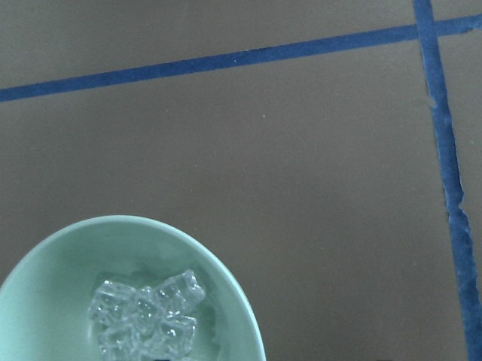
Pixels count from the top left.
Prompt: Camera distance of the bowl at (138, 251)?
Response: about 187 millimeters

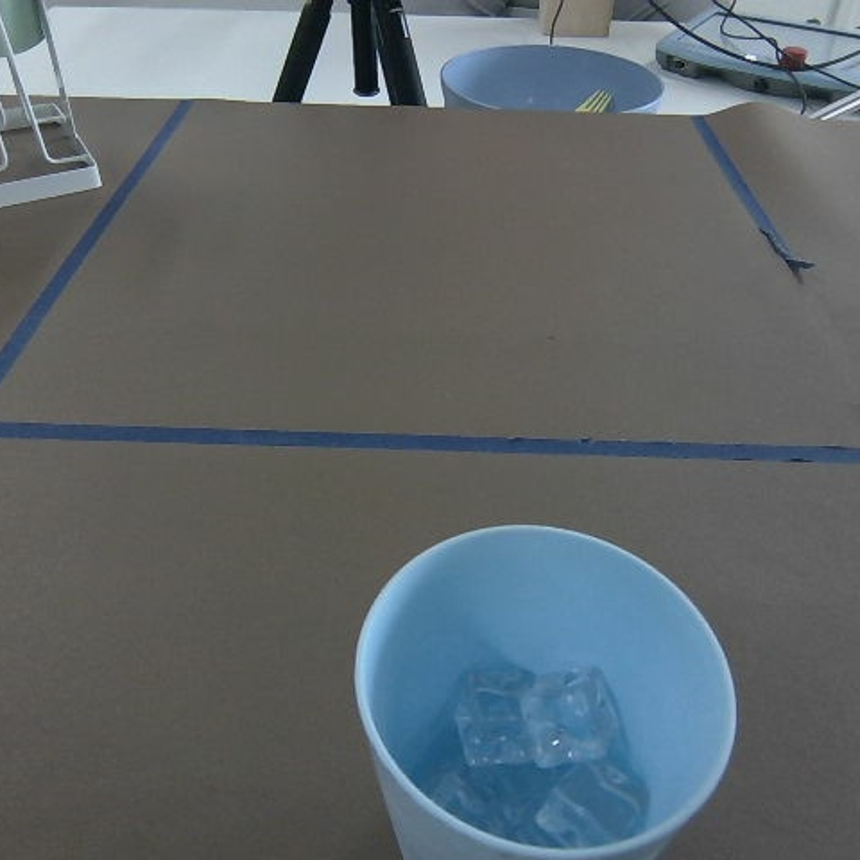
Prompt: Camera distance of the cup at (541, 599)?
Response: about 216 millimeters

